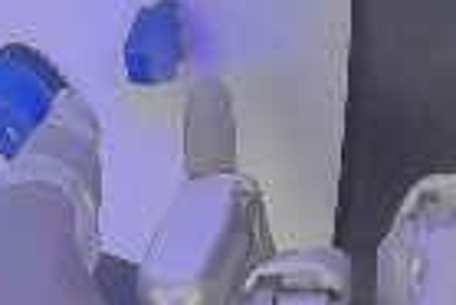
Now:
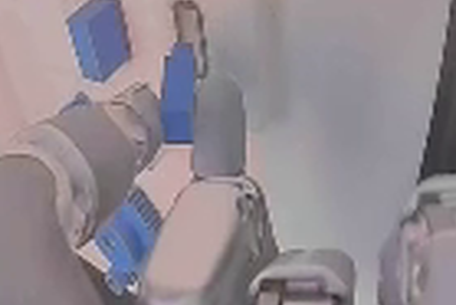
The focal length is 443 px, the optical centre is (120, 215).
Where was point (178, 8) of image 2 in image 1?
out of view
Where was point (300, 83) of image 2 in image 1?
out of view
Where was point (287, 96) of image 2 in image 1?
out of view
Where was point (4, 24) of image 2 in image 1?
out of view
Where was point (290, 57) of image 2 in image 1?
out of view
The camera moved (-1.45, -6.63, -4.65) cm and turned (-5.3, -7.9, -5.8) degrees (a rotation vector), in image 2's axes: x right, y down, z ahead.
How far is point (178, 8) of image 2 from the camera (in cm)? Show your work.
In image 1: out of view, so can't triangulate
Depth ~ 13.8 cm
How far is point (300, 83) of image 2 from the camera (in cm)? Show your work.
In image 1: out of view, so can't triangulate
Depth ~ 13.2 cm
